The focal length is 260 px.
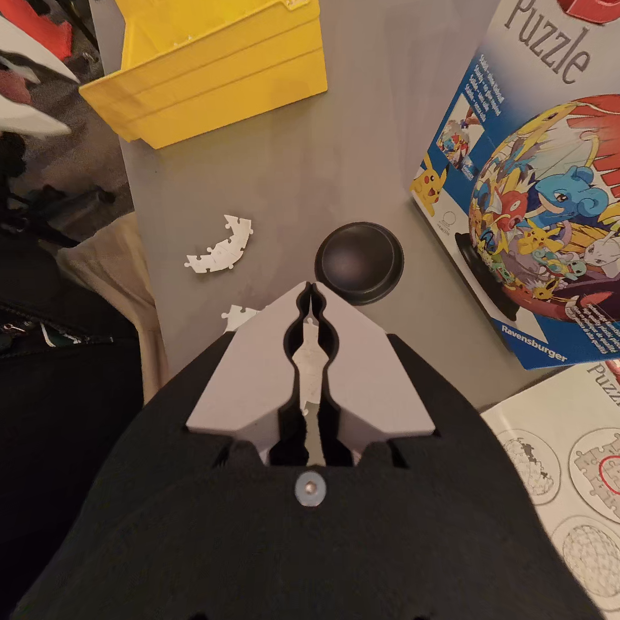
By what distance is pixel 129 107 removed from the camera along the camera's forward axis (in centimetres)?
31.8

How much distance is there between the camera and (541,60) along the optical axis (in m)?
0.13

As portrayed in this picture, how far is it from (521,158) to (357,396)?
178 mm

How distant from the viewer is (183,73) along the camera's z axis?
0.943ft

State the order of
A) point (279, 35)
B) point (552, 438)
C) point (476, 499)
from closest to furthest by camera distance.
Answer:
point (476, 499) → point (552, 438) → point (279, 35)

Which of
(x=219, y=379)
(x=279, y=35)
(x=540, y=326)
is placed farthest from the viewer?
(x=279, y=35)

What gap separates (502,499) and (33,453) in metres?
0.32

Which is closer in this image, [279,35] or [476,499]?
[476,499]

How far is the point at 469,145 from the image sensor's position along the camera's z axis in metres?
0.18

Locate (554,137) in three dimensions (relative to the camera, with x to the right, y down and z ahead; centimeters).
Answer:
(12.7, -9.0, 13.5)

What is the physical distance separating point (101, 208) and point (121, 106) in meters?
1.46

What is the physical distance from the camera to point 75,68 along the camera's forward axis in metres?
1.80

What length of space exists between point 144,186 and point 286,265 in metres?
0.27

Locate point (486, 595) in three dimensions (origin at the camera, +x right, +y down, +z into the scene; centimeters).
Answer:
(2.6, 4.2, 3.8)

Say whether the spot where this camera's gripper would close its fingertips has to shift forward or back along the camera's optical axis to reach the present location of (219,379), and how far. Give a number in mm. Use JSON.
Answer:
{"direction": "back", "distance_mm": 76}

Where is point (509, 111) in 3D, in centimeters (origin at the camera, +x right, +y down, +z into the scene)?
(11.5, -11.5, 15.0)

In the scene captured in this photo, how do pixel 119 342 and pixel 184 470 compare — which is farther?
pixel 119 342

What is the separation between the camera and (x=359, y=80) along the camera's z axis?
12.61 inches

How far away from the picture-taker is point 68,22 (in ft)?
6.15

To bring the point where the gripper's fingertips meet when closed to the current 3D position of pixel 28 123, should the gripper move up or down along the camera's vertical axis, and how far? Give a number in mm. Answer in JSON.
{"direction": "up", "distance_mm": 142}

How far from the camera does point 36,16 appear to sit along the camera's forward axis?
5.617 feet

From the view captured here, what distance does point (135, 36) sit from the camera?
38.4 centimetres

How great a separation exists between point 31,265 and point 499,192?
1.528 feet

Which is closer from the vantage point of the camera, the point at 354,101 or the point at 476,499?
the point at 476,499

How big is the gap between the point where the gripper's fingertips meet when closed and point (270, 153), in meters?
0.26

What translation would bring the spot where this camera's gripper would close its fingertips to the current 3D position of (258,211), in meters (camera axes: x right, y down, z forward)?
(-0.064, -0.106, 0.167)

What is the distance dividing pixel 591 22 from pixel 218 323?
325 millimetres
